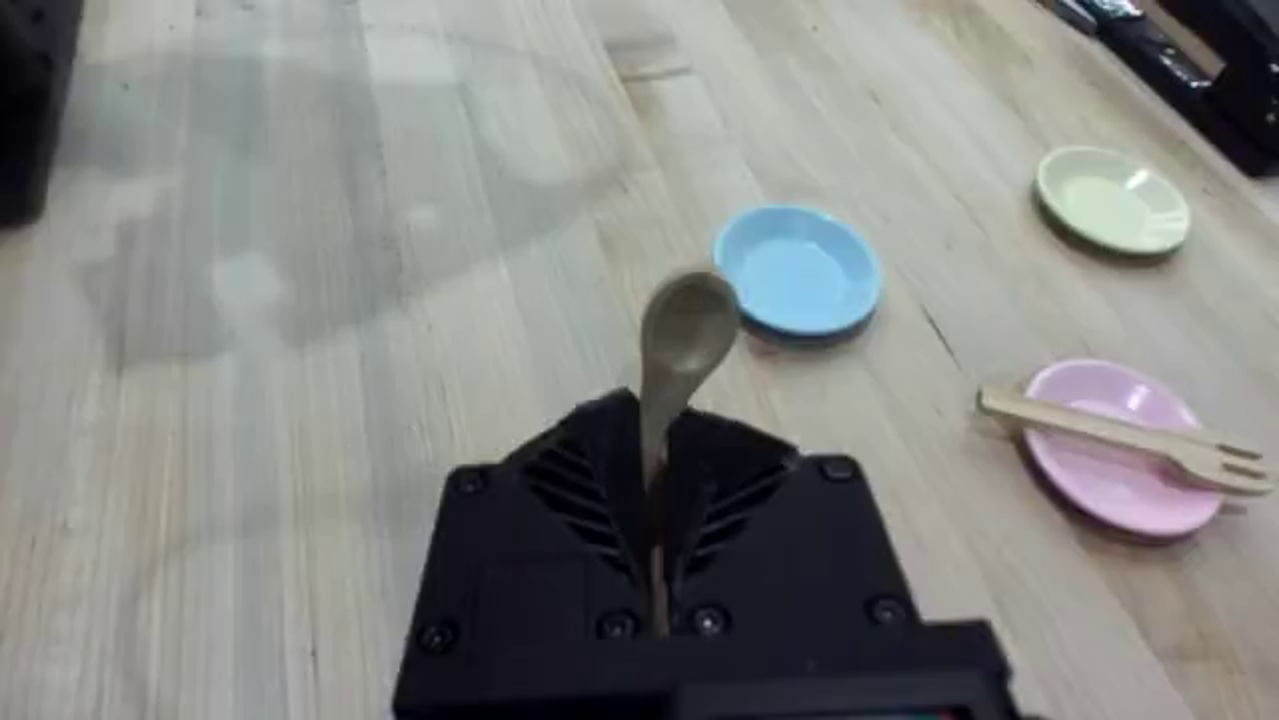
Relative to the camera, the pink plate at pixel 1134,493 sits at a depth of 286 mm.
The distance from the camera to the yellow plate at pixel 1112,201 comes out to 392 mm.
